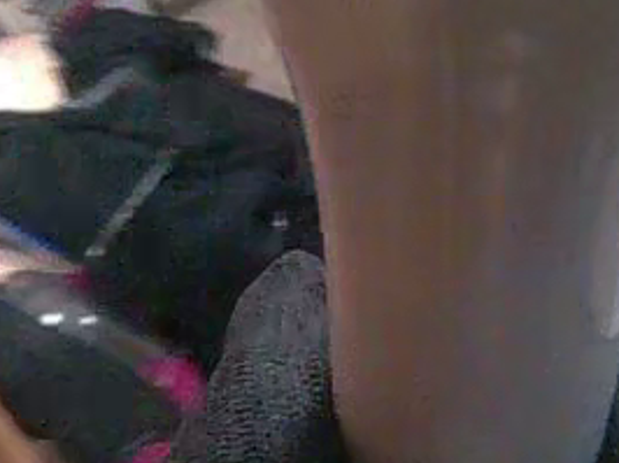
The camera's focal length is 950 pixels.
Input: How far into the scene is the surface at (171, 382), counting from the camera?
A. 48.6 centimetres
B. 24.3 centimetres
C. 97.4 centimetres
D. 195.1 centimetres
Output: C. 97.4 centimetres
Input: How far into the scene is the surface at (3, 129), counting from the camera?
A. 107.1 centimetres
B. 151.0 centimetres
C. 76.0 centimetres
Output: A. 107.1 centimetres
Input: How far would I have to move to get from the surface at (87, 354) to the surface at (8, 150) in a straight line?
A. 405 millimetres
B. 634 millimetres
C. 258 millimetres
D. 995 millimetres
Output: C. 258 millimetres
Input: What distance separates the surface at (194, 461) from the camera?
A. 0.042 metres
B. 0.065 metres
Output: B. 0.065 metres
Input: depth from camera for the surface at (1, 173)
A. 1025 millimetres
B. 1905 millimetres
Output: A. 1025 millimetres
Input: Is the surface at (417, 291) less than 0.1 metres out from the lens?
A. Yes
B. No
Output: A. Yes
